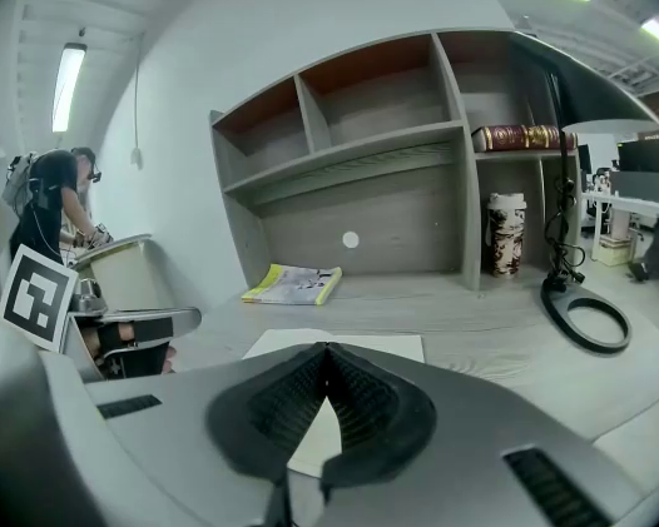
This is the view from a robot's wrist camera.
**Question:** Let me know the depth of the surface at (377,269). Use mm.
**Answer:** 547

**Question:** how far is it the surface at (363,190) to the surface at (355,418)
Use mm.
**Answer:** 490

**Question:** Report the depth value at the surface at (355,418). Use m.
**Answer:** 0.080

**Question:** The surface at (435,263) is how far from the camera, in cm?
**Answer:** 47.6

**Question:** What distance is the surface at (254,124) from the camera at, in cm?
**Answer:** 48.2

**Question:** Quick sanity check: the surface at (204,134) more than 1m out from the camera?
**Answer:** No.

